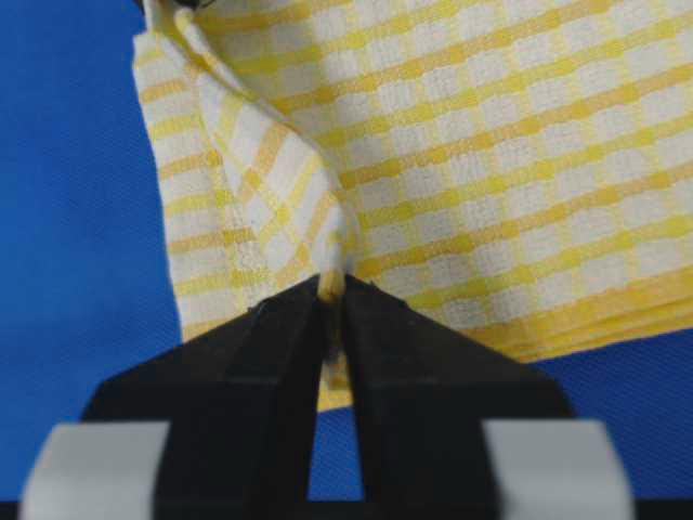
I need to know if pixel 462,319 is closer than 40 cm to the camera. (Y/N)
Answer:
Y
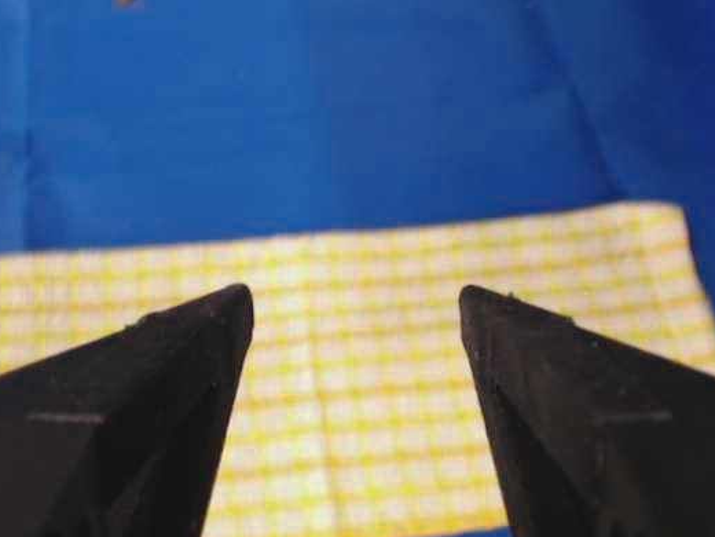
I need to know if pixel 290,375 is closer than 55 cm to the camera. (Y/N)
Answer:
Y
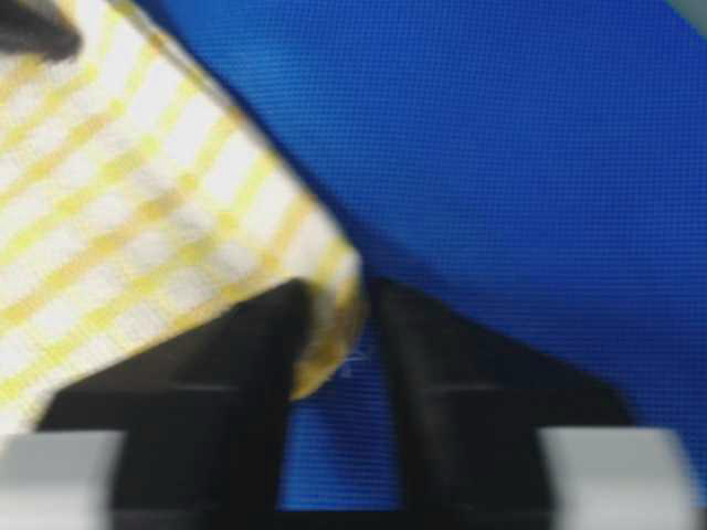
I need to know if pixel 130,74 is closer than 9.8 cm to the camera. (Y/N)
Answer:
N
